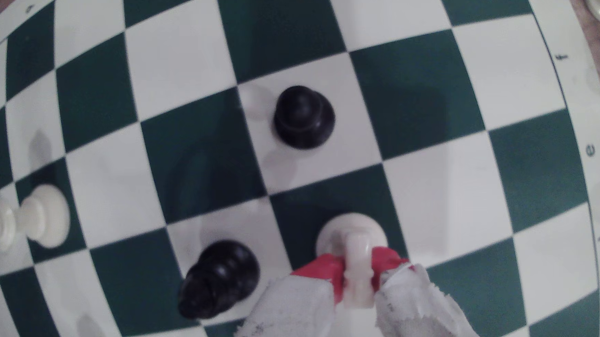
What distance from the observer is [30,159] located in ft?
0.449

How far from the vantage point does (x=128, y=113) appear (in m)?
0.134

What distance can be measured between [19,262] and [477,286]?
0.184 m

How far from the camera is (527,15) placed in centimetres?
12.5

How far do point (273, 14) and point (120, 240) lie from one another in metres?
0.093

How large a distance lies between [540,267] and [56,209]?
0.175 meters

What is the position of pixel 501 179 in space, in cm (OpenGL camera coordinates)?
(6.5, -0.3, -12.5)

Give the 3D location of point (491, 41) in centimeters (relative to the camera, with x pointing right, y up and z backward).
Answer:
(6.4, 4.4, -12.6)

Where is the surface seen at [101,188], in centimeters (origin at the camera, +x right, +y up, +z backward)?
(-7.1, -0.7, -13.4)

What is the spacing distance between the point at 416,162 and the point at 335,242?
0.115 feet

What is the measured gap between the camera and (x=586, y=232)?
0.122 meters

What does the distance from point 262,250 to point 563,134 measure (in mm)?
111

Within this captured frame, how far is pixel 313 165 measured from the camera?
0.424 ft

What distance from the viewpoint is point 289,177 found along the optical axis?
130 millimetres

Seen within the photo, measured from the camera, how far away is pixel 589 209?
12.2cm

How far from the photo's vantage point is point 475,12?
12.6 centimetres

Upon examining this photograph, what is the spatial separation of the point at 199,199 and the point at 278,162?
2.8 cm

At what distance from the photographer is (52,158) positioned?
13.6 cm
